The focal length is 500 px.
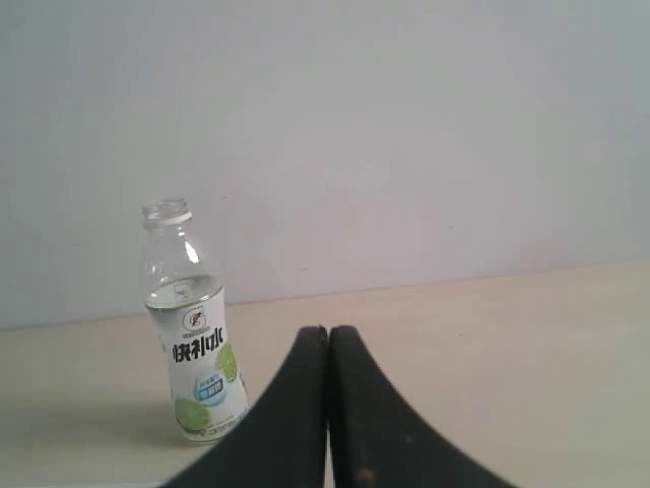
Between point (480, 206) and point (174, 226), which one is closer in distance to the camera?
point (174, 226)

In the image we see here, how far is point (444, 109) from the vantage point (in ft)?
2.085

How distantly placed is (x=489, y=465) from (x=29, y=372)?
0.553 metres

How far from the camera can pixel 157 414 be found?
51.8 centimetres

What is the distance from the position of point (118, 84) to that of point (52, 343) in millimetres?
368

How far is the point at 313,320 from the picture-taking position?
66.5cm

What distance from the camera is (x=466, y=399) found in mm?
474

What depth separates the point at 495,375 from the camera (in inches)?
19.72

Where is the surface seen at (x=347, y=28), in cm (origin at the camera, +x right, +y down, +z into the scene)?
(2.9, -23.5, 60.2)

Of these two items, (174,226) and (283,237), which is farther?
(283,237)

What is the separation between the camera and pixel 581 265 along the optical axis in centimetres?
69.8

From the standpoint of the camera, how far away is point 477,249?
703mm

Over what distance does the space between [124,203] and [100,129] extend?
0.340 ft

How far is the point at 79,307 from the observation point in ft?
2.486

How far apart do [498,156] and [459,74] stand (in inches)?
4.64

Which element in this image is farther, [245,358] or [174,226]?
[245,358]

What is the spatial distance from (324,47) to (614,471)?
512 mm

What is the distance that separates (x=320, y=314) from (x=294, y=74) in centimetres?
31.4

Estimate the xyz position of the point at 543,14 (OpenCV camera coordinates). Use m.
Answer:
(0.255, -0.244, 0.586)

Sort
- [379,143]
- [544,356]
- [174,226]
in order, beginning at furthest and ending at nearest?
[379,143] > [544,356] > [174,226]

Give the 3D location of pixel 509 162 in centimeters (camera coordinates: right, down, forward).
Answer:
(24.2, -8.2, 65.6)

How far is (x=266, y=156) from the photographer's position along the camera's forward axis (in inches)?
26.24

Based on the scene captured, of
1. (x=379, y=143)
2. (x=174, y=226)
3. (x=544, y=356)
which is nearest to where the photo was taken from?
(x=174, y=226)
